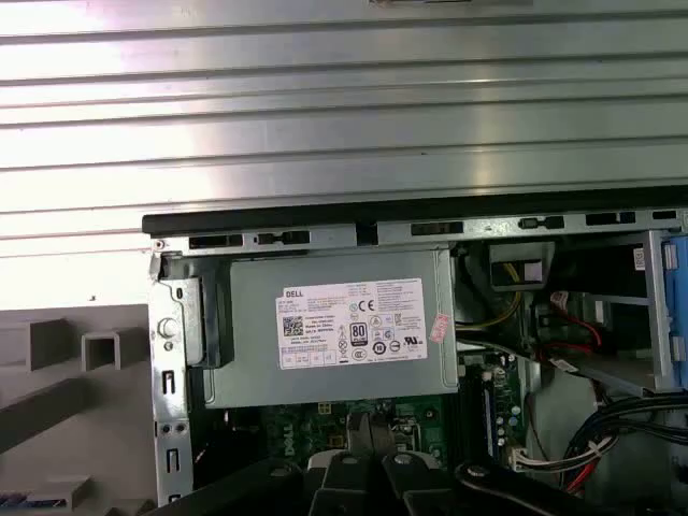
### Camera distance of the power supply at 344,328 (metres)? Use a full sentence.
Measured from the camera, the power supply at 344,328 is 0.224 metres away.

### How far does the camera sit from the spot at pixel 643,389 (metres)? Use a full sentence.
The distance from the camera to the spot at pixel 643,389 is 0.235 metres.

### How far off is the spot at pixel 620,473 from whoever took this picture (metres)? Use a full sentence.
In this image, the depth of the spot at pixel 620,473 is roughly 0.385 metres.

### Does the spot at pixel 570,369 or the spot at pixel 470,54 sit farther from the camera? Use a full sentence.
Of the spot at pixel 570,369 and the spot at pixel 470,54, the more distant from the viewpoint is the spot at pixel 470,54.

